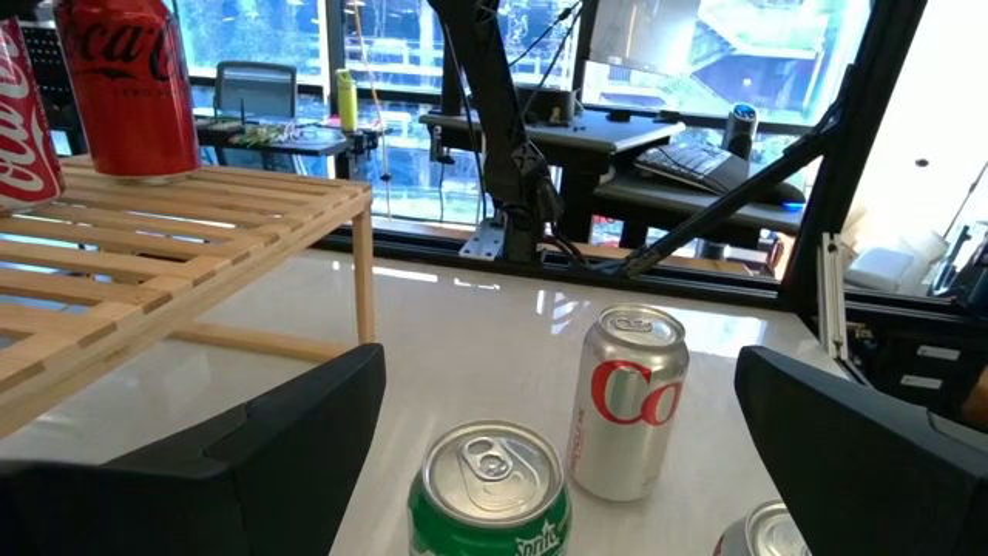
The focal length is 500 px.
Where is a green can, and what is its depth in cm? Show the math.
Position in the image: (493, 494)
Edges: (411, 488), (567, 488)
Size in pixels = 567 - 411 = 156 px
Actual size ~ 5.9 cm
Distance = focal length * actual size / size in pixels = 500 * 5.9 / 156 = 18.9 cm
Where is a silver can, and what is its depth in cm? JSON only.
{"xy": [632, 403], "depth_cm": 29.7}
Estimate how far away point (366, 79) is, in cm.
329.7
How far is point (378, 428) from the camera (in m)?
0.386
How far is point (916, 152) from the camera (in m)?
2.526
